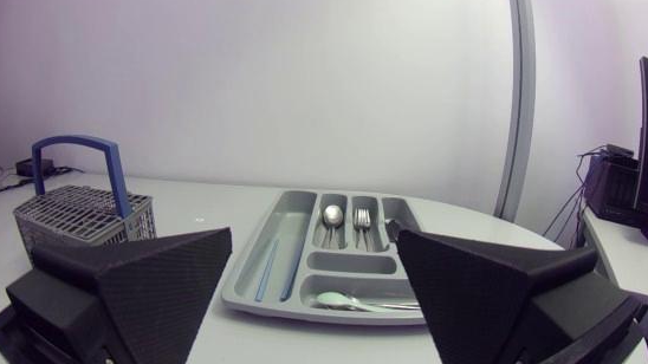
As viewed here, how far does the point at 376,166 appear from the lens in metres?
0.813

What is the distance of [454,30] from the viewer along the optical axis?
69.2 cm

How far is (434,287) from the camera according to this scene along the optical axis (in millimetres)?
76

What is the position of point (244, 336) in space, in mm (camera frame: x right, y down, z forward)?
(-89, 178, 262)

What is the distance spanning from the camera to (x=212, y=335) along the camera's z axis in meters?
0.254

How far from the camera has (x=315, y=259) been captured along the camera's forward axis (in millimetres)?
381

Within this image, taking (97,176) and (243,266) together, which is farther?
(97,176)

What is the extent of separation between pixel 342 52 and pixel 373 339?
70.4cm

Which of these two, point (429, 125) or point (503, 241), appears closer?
point (503, 241)

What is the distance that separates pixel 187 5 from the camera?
24.59 inches

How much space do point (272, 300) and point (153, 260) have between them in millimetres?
309

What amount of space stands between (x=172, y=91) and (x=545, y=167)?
4.691ft

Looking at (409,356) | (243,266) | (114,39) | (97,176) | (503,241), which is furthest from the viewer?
(97,176)

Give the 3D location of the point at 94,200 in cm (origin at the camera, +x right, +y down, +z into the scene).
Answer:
(-33.0, 3.3, 28.2)

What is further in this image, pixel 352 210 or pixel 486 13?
pixel 486 13

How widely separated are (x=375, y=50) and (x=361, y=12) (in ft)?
0.409

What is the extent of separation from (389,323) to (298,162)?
1.939 ft

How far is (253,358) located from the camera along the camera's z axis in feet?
0.762

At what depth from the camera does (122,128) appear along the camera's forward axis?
730 millimetres

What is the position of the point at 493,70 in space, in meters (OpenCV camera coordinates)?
(0.589, -0.374, 0.734)

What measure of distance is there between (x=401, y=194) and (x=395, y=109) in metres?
0.272

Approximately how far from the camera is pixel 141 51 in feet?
2.153

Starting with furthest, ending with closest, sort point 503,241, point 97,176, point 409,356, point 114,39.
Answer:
point 97,176, point 114,39, point 503,241, point 409,356
